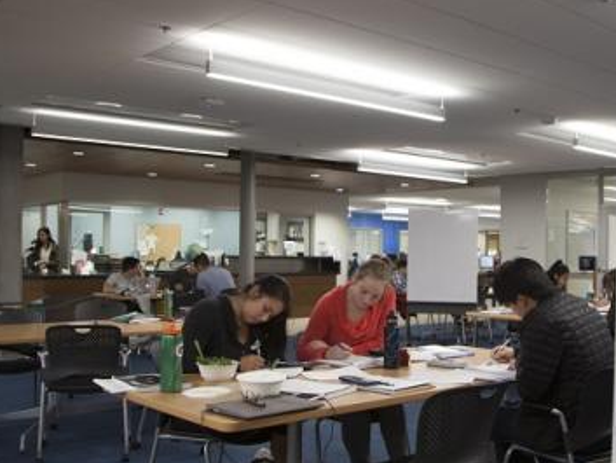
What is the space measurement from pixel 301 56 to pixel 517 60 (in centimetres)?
165

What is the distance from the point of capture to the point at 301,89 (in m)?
5.96

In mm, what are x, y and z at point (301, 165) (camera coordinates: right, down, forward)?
(-93, -1102, 12036)

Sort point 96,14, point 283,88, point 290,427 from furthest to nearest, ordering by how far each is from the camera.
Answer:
point 283,88 → point 96,14 → point 290,427

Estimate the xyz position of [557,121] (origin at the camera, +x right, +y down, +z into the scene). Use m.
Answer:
(2.74, -1.21, 7.63)

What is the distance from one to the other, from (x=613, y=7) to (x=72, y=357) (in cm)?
397

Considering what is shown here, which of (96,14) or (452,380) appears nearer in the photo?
(452,380)

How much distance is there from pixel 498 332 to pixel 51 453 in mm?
8272

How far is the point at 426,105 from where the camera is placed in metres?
6.79

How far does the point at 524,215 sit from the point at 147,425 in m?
8.95

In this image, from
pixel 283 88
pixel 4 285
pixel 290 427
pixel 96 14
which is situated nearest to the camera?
pixel 290 427

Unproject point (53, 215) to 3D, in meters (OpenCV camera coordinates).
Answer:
(-5.17, -0.30, 15.31)

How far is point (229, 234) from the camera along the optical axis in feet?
54.9

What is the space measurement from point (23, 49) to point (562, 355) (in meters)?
4.65

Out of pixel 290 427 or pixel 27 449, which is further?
pixel 27 449

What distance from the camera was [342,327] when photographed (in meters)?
4.17

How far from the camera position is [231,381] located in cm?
314

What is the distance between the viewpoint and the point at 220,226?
54.6ft

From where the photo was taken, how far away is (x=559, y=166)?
447 inches

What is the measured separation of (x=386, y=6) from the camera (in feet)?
14.1

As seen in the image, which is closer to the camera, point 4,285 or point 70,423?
point 70,423

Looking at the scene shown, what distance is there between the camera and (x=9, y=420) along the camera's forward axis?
5.48 metres

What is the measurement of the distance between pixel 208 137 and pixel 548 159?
5.02m
